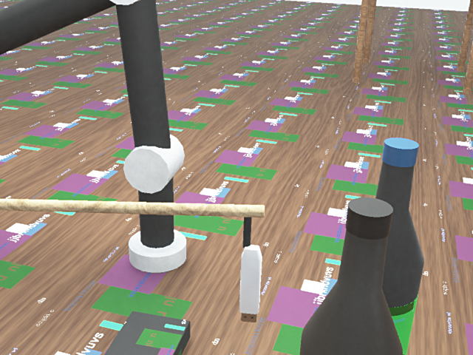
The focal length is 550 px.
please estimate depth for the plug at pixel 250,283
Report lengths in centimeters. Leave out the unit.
28.1
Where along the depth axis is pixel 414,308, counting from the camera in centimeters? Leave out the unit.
53.8
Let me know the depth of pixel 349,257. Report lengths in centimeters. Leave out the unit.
37.8
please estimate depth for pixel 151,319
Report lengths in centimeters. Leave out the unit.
68.6
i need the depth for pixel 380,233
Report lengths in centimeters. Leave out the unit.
36.5
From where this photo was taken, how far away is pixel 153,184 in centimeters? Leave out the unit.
77.2
